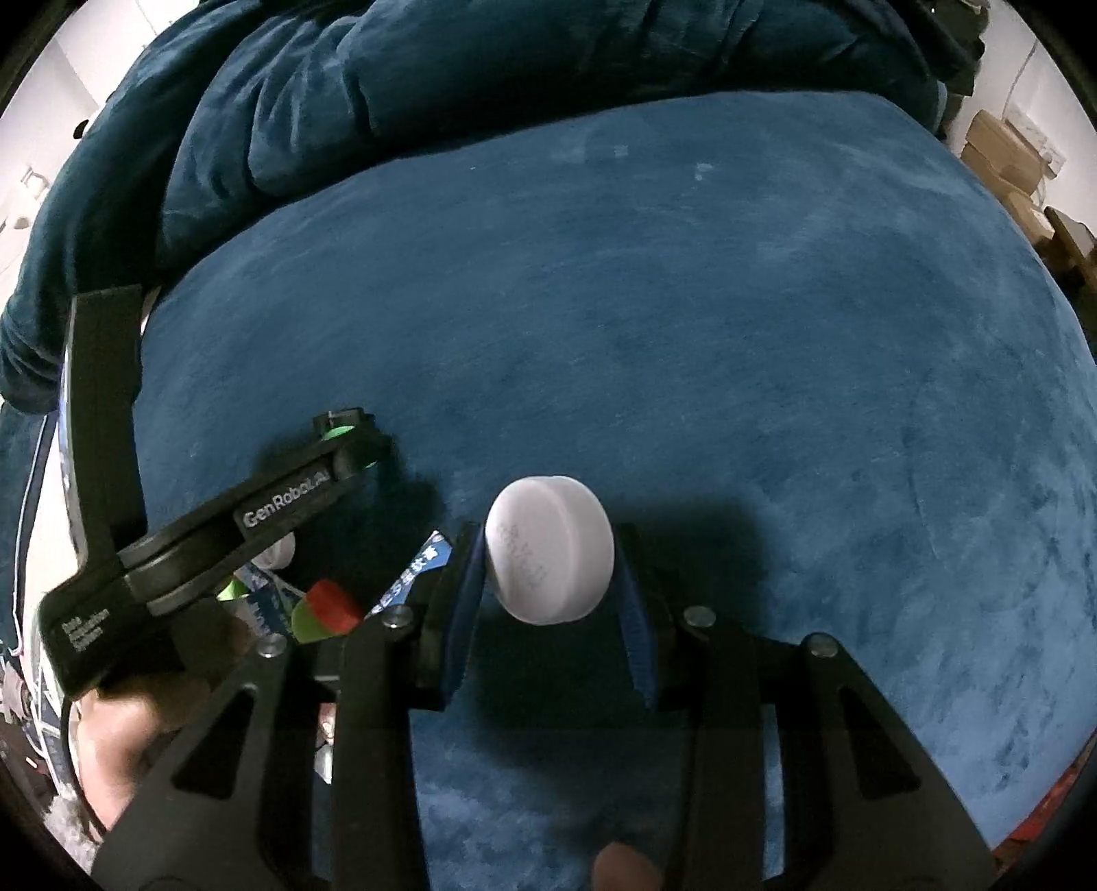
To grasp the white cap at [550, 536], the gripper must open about 0.033 m.
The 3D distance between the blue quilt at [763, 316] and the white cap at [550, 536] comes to 0.168 m.
